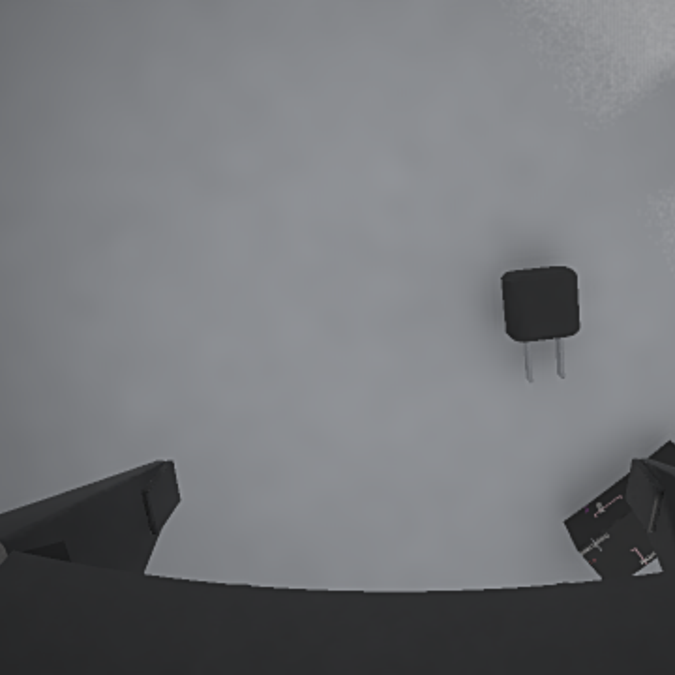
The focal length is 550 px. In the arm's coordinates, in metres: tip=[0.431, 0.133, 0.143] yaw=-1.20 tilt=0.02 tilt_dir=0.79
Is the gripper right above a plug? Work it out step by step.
Plug: at (540, 308)
Where the gripper would land: (404, 364)
Gap right in the picture ≈ 0.049 m
Gap up in the picture ≈ 0.026 m
Picture right, in the arm's axes = (cos(yaw), sin(yaw)) = (cos(-1.20), sin(-1.20)) = (0.362, -0.932)
Picture up, in the arm's axes = (-sin(yaw), cos(yaw)) = (0.932, 0.362)
Move = gap right · picture right + gap up · picture up = 0.049 · (0.362, -0.932) + 0.026 · (0.932, 0.362) = (0.042, -0.036) m
Goal = tip + move = (0.431, 0.133) + (0.042, -0.036) = (0.473, 0.097) m
Distance to move = √(0.042² + (-0.036)²) = 0.055 m
Lined up (within 0.02 m)? 0.055 ≥ 0.02, so no
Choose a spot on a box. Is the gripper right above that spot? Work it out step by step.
Box: at (617, 525)
Where the gripper would land: (404, 364)
Gap right in the picture ≈ 0.089 m
Gap up in the picture ≈ -0.065 m
Picture right, in the arm's axes = (cos(yaw), sin(yaw)) = (cos(-1.20), sin(-1.20)) = (0.362, -0.932)
Picture up, in the arm's axes = (-sin(yaw), cos(yaw)) = (0.932, 0.362)
Move = gap right · picture right + gap up · picture up = 0.089 · (0.362, -0.932) + (-0.065) · (0.932, 0.362) = (-0.028, -0.106) m
Goal = tip + move = (0.431, 0.133) + (-0.028, -0.106) = (0.403, 0.027) m
Distance to move = √((-0.028)² + (-0.106)²) = 0.110 m
Lined up (within 0.02 m)? 0.110 ≥ 0.02, so no
